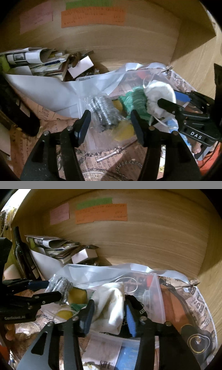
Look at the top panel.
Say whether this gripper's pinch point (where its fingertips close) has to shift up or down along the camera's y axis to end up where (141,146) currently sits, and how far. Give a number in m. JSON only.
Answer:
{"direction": "down", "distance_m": 0.091}

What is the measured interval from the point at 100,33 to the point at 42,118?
12.07 inches

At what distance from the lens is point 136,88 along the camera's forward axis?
21.7 centimetres

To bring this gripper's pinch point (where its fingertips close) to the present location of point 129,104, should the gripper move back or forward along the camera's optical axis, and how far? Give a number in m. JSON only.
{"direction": "forward", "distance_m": 0.057}

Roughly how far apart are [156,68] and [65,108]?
17.41 inches

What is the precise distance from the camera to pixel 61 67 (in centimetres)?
17.9

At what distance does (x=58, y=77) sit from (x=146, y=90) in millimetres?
211

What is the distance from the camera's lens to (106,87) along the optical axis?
265 millimetres

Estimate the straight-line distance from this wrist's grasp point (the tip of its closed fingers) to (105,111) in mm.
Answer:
18

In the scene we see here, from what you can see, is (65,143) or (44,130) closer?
(65,143)

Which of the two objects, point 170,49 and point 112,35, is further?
point 170,49

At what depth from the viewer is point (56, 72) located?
16.9 centimetres

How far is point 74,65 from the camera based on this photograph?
198mm

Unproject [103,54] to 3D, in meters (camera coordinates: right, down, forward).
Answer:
(-0.027, -0.128, 0.286)

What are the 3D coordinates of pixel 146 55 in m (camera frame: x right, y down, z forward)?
(0.158, -0.152, 0.330)

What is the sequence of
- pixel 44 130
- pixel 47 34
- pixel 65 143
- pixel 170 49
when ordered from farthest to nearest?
pixel 170 49 → pixel 47 34 → pixel 44 130 → pixel 65 143

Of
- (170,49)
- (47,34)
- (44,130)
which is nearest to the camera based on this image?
(44,130)

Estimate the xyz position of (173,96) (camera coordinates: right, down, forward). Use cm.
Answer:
(12.6, 1.3, 13.8)

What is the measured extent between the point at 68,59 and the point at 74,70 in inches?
1.61

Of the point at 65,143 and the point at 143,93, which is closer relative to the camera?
the point at 65,143

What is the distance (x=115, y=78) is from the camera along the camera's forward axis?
0.285 metres

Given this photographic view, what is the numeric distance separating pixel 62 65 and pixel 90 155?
222mm

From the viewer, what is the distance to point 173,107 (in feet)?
0.357

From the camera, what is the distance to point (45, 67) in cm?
14.6

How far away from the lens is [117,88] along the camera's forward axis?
0.276 m

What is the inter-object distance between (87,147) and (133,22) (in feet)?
1.269

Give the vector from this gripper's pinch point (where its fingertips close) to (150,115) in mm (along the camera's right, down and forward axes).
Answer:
(80, 16, 20)
